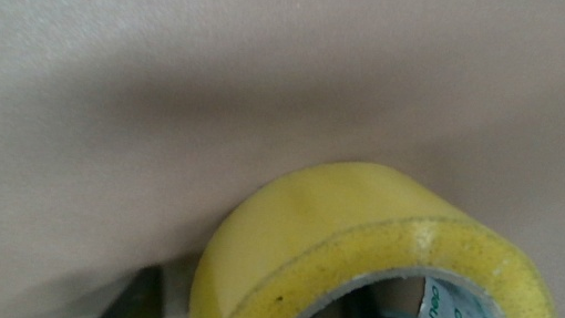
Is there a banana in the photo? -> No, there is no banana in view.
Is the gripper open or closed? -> Can't tell from this view.
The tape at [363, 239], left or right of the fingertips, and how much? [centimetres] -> 3.2 right
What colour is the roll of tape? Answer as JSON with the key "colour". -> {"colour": "yellow"}
